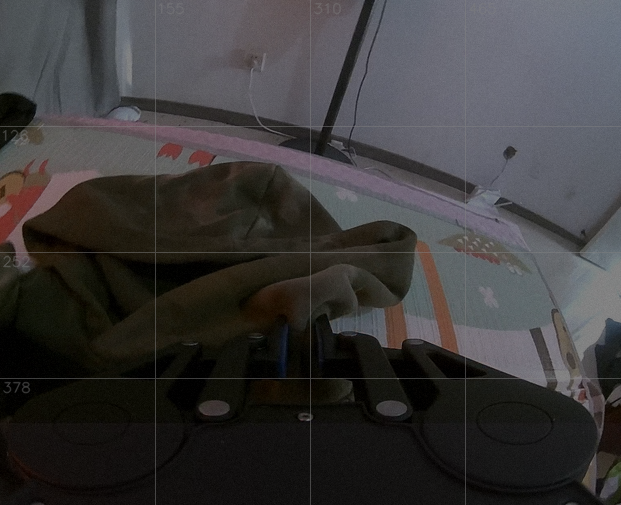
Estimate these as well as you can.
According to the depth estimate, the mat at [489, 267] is 0.376 meters from the camera.
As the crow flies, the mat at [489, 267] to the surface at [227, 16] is 1.199 meters.
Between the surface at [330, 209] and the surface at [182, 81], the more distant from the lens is the surface at [182, 81].
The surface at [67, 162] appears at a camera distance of 0.284 meters.
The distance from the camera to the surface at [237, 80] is 1.089 meters.
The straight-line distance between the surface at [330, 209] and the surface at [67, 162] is 0.345 meters.
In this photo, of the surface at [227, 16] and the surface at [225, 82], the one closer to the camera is the surface at [227, 16].
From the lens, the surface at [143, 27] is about 0.869 meters away.
